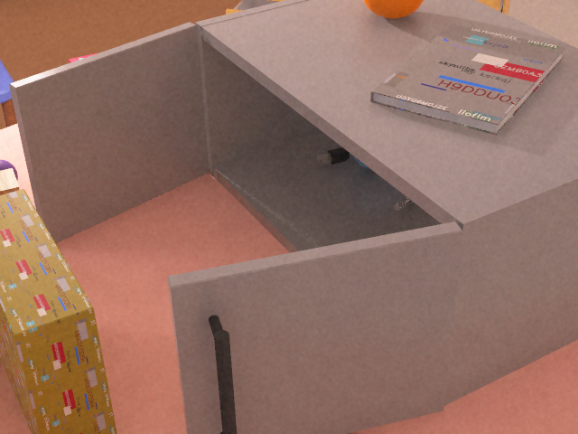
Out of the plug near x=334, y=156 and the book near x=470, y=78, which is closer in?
book
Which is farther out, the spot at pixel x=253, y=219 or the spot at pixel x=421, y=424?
spot at pixel x=253, y=219
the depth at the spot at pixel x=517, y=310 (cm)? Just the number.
80.3
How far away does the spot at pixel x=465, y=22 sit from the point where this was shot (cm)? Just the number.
102.3
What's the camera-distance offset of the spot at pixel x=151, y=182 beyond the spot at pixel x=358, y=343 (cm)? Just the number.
35.5
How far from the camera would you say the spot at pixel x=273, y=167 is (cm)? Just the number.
112.9
